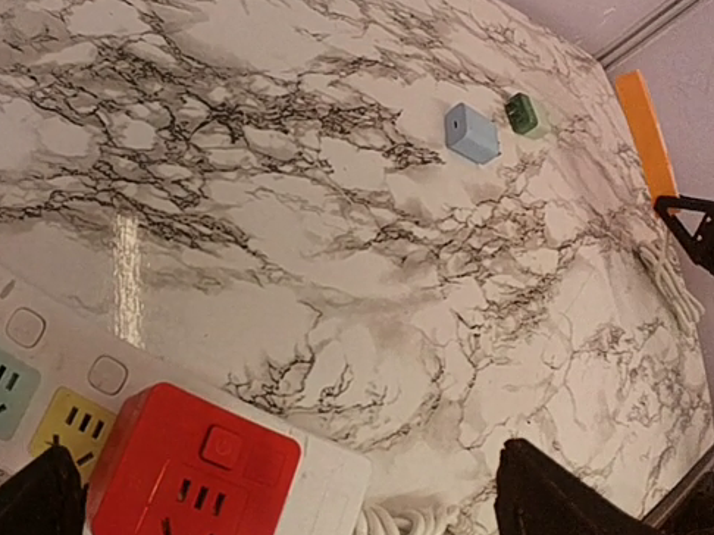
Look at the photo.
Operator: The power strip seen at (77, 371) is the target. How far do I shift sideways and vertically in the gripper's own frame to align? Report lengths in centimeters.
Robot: 9.0 centimeters to the left; 5.3 centimeters down
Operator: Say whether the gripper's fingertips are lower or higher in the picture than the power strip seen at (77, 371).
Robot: lower
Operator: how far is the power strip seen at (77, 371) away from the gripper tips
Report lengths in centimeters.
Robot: approx. 13.7 centimeters
